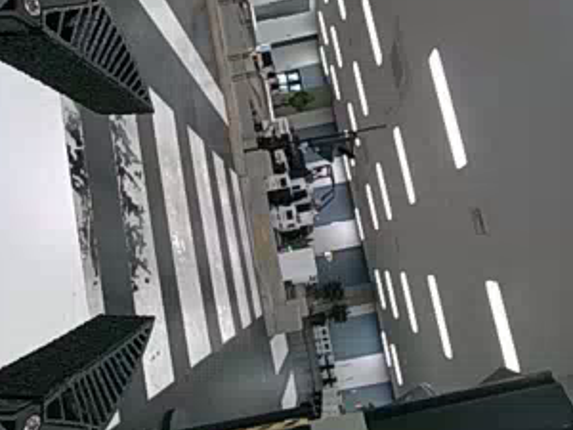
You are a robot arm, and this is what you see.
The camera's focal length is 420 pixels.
Question: For this image, determine the depth of the spot at pixel [468, 109].
A. 3.77 meters
B. 28.24 meters
C. 7.38 meters
D. 14.43 meters
Answer: A. 3.77 meters

Question: Estimate how far from the lens the spot at pixel [167, 209] is.
A. 1.60 meters
B. 3.26 meters
Answer: B. 3.26 meters

Question: Check whether the distance from the camera to the spot at pixel [501, 262] exceeds 7 meters.
A. Yes
B. No
Answer: B. No

Question: Which is the far one, the spot at pixel [195, 113] or the spot at pixel [428, 289]?
A. the spot at pixel [428, 289]
B. the spot at pixel [195, 113]
Answer: A. the spot at pixel [428, 289]

Question: For the spot at pixel [549, 213] and the spot at pixel [337, 25], which is farther from the camera?
A. the spot at pixel [549, 213]
B. the spot at pixel [337, 25]
Answer: B. the spot at pixel [337, 25]

Question: What's the 3D distance the spot at pixel [337, 25] to the spot at pixel [195, 113]?
A. 12.72 meters
B. 6.95 meters
Answer: B. 6.95 meters

